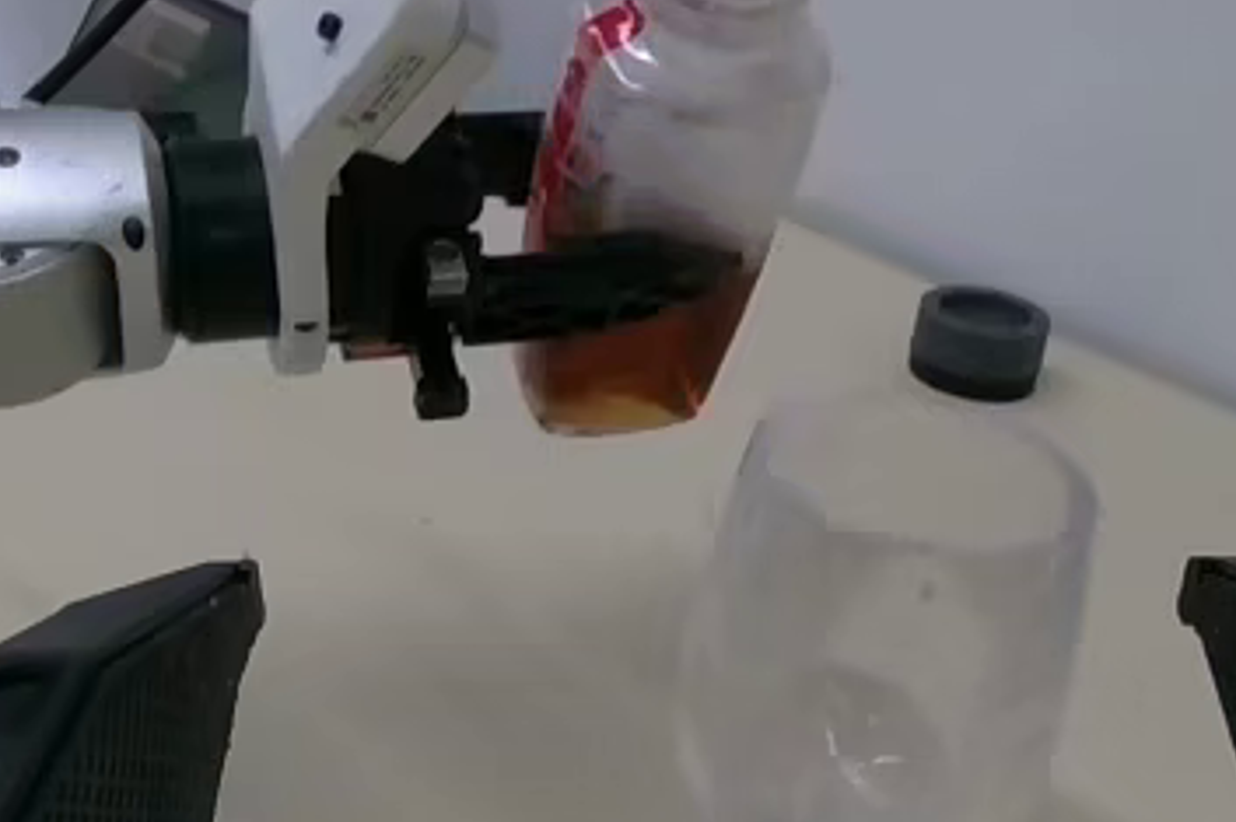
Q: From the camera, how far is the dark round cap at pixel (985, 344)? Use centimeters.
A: 62.1 centimeters
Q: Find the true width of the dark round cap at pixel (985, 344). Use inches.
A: 2.3 inches
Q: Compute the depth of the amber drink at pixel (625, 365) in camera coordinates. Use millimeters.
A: 358 millimeters
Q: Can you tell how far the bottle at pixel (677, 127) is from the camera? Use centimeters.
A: 30.6 centimeters
